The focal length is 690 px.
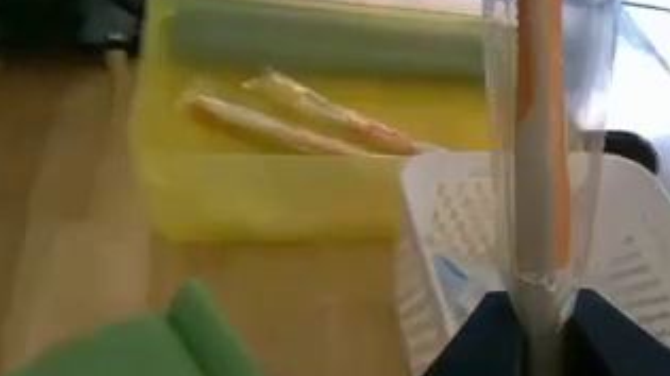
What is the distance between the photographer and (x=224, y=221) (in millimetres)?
393

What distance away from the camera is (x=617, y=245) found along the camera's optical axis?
0.376 meters

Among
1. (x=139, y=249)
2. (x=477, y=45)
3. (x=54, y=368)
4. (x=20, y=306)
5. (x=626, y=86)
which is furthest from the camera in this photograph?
(x=626, y=86)

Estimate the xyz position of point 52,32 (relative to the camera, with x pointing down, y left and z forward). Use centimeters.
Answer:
(-10.3, 18.3, 50.8)

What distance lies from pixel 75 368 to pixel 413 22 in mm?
342

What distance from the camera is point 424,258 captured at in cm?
29.2

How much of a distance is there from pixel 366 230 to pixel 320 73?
17.5 centimetres

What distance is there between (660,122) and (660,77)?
1.139 feet

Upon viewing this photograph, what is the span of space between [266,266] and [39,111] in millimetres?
187

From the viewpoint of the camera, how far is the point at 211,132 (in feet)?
1.558

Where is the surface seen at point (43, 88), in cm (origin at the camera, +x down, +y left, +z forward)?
(-6.4, 18.2, 49.1)

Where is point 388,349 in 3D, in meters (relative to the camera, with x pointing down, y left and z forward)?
(0.083, -0.029, 0.355)

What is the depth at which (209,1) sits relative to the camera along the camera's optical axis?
1.654 ft

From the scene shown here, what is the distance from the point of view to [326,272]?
0.391 m

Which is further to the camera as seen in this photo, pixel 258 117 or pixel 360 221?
pixel 258 117

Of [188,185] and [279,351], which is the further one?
[188,185]

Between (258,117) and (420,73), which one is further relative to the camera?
(420,73)

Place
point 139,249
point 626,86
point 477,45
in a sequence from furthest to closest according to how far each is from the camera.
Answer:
point 626,86
point 477,45
point 139,249

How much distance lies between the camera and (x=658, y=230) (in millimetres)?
342

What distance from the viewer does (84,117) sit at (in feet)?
1.554

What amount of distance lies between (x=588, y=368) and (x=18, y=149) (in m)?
0.425

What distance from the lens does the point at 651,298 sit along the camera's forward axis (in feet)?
1.139

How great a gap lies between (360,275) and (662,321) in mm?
167
